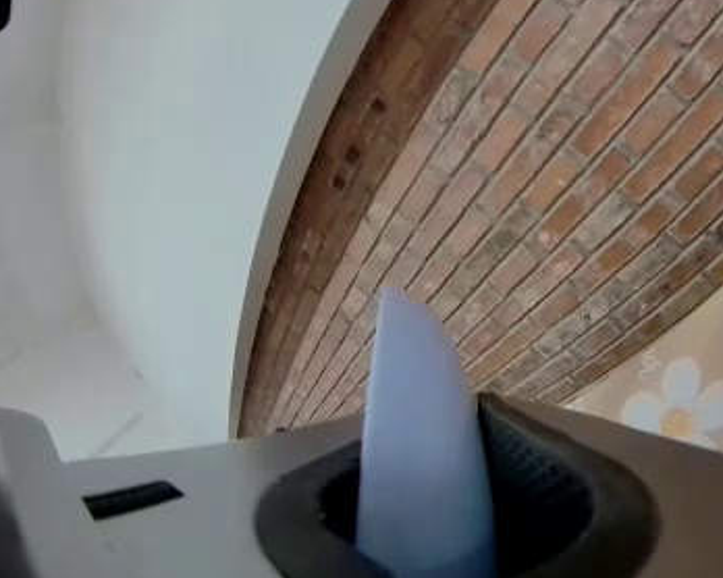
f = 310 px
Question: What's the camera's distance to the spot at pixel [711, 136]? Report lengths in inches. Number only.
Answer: 9.9

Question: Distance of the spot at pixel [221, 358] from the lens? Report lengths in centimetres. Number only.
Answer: 124.0

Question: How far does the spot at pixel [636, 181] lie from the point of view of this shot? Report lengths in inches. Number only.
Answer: 14.2

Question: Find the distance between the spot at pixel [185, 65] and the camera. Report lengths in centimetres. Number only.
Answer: 60.4

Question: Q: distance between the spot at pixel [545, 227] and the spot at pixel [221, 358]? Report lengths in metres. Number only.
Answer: 1.206

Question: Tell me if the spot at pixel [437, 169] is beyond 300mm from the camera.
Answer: yes

